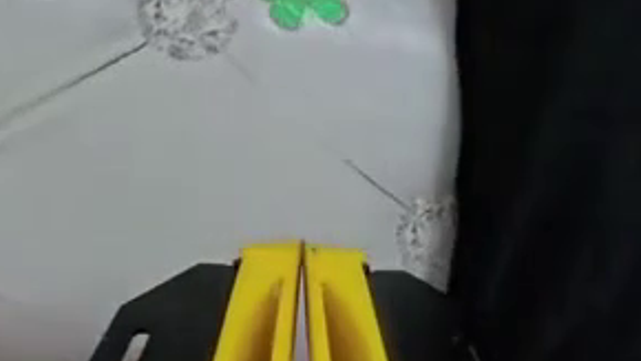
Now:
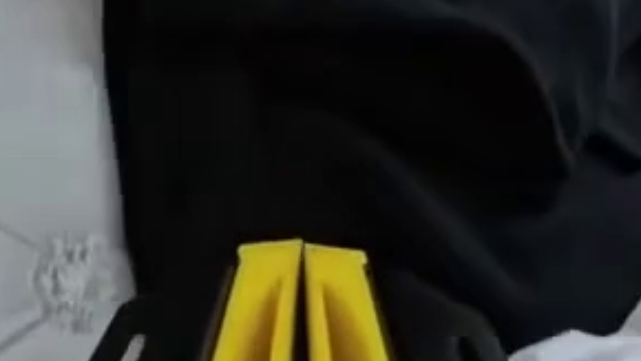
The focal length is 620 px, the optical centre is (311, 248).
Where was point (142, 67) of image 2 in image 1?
[496, 42]
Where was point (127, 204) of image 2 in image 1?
[478, 168]
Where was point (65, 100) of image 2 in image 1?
[427, 68]
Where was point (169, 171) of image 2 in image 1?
[518, 141]
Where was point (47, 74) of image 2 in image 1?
[411, 42]
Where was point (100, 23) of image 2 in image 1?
out of view
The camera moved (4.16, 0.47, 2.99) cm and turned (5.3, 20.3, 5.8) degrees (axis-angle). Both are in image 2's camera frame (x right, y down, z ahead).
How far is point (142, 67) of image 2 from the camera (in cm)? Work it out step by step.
In image 1: (496, 42)
Lens distortion: too large to triangulate
Estimated depth ≈ 21.6 cm
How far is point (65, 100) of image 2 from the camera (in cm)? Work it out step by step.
In image 1: (427, 68)
Lens distortion: too large to triangulate
Estimated depth ≈ 20.3 cm
